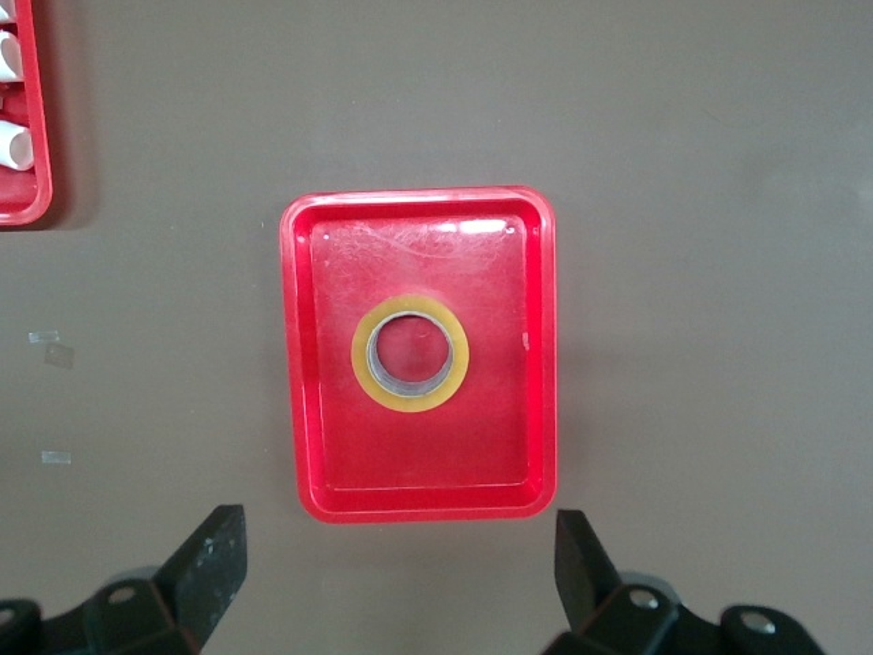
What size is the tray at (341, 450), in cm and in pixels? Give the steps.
Real size ≈ 33.1 cm
Edge pixels: (416, 191), (427, 520)
Size in the image = √((427 − 416)² + (520 − 191)²) = 329 px
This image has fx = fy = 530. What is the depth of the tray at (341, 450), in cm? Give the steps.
Depth = focal length × real size / size in the image = 530 × 33.1 / 329 = 53.3 cm
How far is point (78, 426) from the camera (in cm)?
56.2
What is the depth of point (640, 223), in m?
0.532
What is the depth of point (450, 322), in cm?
50.0
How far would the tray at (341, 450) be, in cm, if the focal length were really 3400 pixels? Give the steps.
Depth = focal length × real size / size in the image = 3400 × 33.1 / 329 = 342.1 cm
